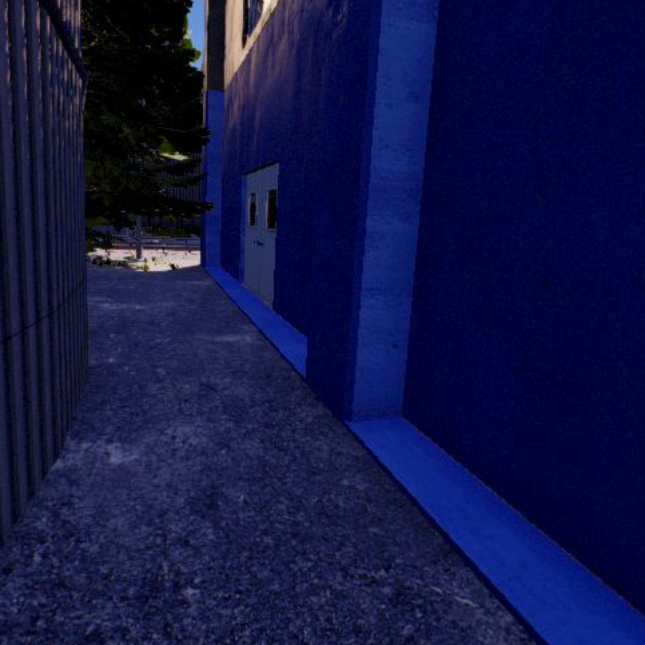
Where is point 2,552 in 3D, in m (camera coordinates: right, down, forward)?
(-1.52, 1.07, 2.02)

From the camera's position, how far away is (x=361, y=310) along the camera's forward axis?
330cm

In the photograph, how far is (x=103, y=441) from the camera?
9.86 feet

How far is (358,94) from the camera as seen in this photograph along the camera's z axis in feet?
9.97

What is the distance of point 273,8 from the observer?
6713 mm

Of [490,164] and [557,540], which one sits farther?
[490,164]

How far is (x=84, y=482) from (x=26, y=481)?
13.2 inches

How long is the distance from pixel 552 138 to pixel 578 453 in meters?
1.57

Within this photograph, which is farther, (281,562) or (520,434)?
(520,434)

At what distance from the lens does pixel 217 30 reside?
35.8 ft

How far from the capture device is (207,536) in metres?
2.26

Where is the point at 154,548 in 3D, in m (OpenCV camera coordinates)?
(-0.83, 1.09, 2.15)

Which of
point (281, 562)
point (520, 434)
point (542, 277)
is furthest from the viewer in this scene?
point (520, 434)

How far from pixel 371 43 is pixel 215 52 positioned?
34.4 feet

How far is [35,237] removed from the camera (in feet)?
7.25

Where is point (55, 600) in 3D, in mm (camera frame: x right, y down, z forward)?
(-1122, 1149, 1827)

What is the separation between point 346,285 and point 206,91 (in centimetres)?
1064

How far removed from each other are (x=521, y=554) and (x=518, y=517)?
30cm

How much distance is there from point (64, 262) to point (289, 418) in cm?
207

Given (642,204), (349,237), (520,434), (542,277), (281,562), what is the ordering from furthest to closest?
(349,237) → (520,434) → (542,277) → (281,562) → (642,204)

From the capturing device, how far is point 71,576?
194cm

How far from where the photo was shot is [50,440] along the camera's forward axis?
2.61 meters

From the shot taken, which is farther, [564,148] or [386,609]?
[564,148]
